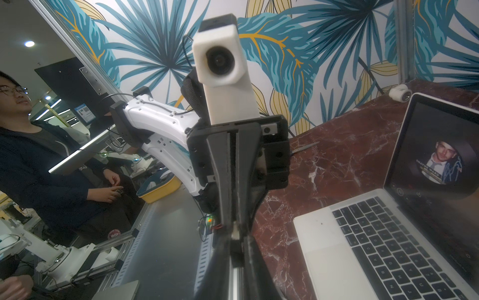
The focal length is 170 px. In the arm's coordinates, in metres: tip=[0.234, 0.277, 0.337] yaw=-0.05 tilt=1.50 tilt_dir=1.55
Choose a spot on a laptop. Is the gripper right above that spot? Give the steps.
Laptop: at (391, 244)
Going straight down, the gripper lands at: (236, 243)
Error right in the picture ~ 0.162 m
Error up in the picture ~ 0.124 m
Picture right, in the arm's axes = (cos(yaw), sin(yaw)) = (cos(-0.05), sin(-0.05)) = (0.999, -0.050)
Picture up, in the arm's axes = (-sin(yaw), cos(yaw)) = (0.050, 0.999)
Move = error right * picture right + error up * picture up = 0.162 * (0.999, -0.050) + 0.124 * (0.050, 0.999) = (0.168, 0.116) m
Goal = tip + move = (0.234, 0.277) + (0.168, 0.116) = (0.402, 0.393) m
Length of the move = sqrt(0.168**2 + 0.116**2) = 0.204 m
Lined up (within 0.02 m)? 0.204 >= 0.02, so no
